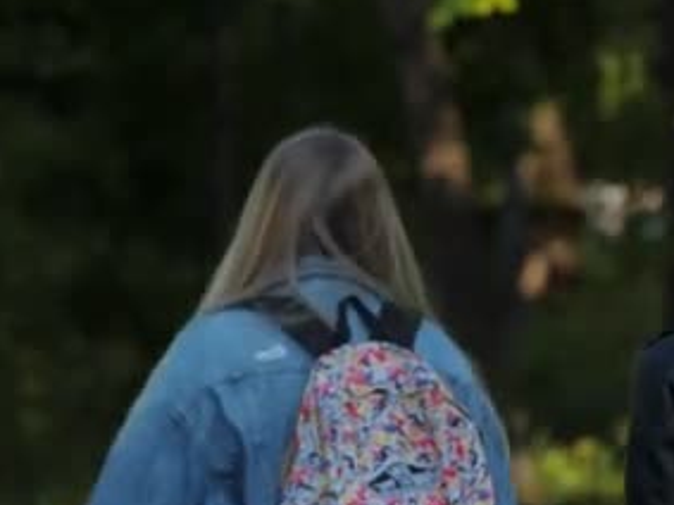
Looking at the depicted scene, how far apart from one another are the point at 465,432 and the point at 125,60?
172ft

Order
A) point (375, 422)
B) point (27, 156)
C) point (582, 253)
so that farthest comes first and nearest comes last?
point (582, 253)
point (27, 156)
point (375, 422)

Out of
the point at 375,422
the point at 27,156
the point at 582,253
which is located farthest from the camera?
the point at 582,253

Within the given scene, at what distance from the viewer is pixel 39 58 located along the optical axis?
193 ft

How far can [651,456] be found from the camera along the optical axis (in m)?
11.2

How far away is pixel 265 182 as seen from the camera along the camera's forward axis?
11.6 meters

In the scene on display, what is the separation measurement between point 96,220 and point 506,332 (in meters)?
5.89

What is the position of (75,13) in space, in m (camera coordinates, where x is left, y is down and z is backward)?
(2.15, -1.96, -63.64)

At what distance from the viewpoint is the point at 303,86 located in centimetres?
6151

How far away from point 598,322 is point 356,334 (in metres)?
60.4

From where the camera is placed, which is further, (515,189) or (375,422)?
(515,189)

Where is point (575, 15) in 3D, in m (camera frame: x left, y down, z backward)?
(-1.66, -1.65, -54.03)

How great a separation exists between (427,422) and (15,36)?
47.2 metres

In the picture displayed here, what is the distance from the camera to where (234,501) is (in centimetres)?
1151

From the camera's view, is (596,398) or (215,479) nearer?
(215,479)

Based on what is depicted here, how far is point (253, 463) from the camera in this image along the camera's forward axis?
37.6 feet

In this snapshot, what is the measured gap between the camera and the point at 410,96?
4589 centimetres

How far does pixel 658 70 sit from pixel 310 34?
10.9 m

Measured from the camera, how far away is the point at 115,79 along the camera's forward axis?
63637 mm

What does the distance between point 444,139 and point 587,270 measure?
25.8 meters

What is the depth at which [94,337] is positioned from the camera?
64052 millimetres

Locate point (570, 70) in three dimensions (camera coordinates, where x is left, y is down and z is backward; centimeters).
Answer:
(-167, -131, -5558)

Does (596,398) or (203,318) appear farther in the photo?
(596,398)
